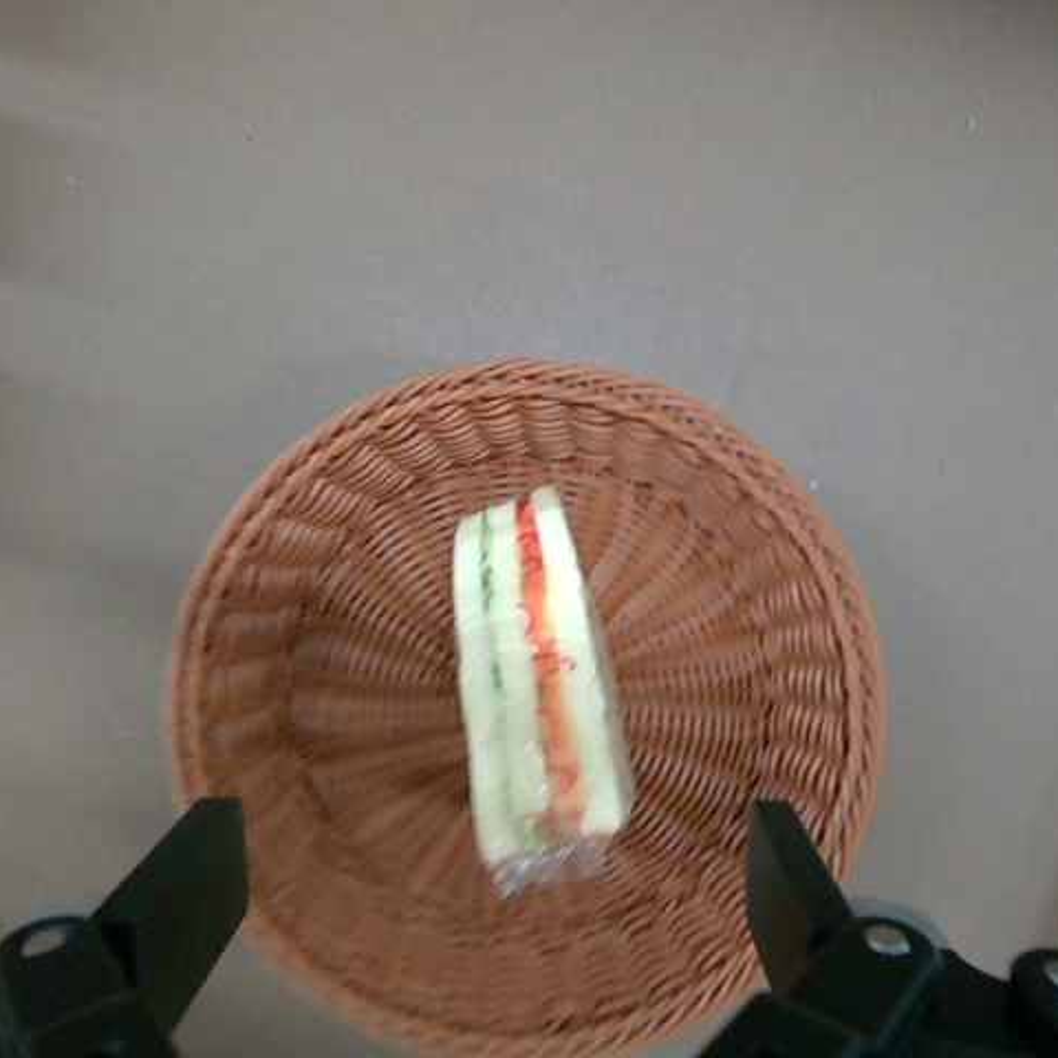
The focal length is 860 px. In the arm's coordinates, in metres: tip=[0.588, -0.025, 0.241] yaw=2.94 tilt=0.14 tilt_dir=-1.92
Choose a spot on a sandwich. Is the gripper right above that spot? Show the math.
Sandwich: at (530, 673)
Where the gripper would land: (522, 678)
Gap right in the picture ≈ 0.003 m
Gap up in the picture ≈ 0.002 m
Picture right, in the arm's axes = (cos(yaw), sin(yaw)) = (cos(2.94), sin(2.94)) = (-0.980, 0.200)
Picture up, in the arm's axes = (-sin(yaw), cos(yaw)) = (-0.200, -0.980)
Move = gap right · picture right + gap up · picture up = 0.003 · (-0.980, 0.200) + 0.002 · (-0.200, -0.980) = (-0.003, -0.001) m
Goal = tip + move = (0.588, -0.025) + (-0.003, -0.001) = (0.585, -0.026) m
Length of the move = √((-0.003)² + (-0.001)²) = 0.003 m
Lined up (within 0.02 m)? 0.003 < 0.02, so yes
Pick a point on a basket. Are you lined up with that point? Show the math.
Basket: at (296, 640)
Where the gripper would land: (522, 678)
Gap right in the picture ≈ -0.104 m
Gap up in the picture ≈ 0.003 m
Picture right, in the arm's axes = (cos(yaw), sin(yaw)) = (cos(2.94), sin(2.94)) = (-0.980, 0.200)
Picture up, in the arm's axes = (-sin(yaw), cos(yaw)) = (-0.200, -0.980)
Move = gap right · picture right + gap up · picture up = -0.104 · (-0.980, 0.200) + 0.003 · (-0.200, -0.980) = (0.101, -0.024) m
Goal = tip + move = (0.588, -0.025) + (0.101, -0.024) = (0.689, -0.049) m
Length of the move = √(0.101² + (-0.024)²) = 0.104 m
Lined up (within 0.02 m)? 0.104 ≥ 0.02, so no
